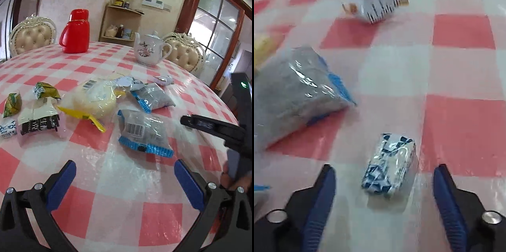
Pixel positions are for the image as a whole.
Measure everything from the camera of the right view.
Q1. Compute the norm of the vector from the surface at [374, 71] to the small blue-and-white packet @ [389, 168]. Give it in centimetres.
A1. Straight line: 9.3 centimetres.

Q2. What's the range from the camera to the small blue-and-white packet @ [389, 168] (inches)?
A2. I'd say 4.9 inches.

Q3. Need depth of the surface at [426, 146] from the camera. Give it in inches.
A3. About 5.6 inches.

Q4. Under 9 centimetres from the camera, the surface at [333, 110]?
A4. No.

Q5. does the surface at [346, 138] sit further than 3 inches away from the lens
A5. Yes.

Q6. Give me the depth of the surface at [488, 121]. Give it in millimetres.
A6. It's roughly 144 millimetres from the lens.

